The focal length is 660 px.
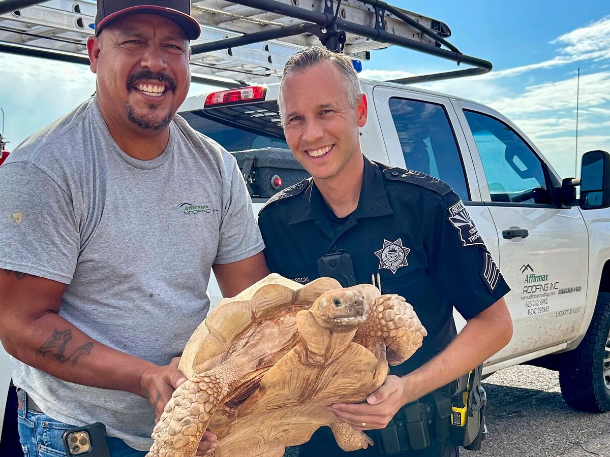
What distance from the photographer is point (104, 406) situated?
184cm

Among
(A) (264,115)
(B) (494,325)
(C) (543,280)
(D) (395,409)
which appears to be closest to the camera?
(D) (395,409)

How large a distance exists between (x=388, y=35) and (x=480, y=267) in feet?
7.91

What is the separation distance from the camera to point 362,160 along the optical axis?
227 cm

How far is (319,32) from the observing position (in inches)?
146

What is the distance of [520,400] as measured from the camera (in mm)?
5506

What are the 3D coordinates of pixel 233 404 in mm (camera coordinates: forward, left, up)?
(1586, 173, -427)

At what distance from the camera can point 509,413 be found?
5176 millimetres

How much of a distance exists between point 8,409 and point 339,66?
5.74ft

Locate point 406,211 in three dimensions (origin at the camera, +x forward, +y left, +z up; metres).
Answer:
(2.15, -0.33, 0.05)

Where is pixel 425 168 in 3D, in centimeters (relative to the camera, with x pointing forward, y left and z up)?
(387, -70, 35)

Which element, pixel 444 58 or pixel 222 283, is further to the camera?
pixel 444 58

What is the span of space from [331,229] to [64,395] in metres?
0.96

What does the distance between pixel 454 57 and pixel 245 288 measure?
3.17 m

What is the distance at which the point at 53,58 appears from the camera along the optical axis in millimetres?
3964

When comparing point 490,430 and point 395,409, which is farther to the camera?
point 490,430

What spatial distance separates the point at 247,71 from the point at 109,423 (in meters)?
3.43

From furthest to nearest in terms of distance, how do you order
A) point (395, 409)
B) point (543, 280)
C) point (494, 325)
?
point (543, 280)
point (494, 325)
point (395, 409)

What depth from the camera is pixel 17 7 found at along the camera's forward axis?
286cm

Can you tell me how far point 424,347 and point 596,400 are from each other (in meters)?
3.45

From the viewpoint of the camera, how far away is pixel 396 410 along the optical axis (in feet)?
5.76

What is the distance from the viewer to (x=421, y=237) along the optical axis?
2137 mm

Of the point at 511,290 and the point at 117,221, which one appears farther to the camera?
the point at 511,290
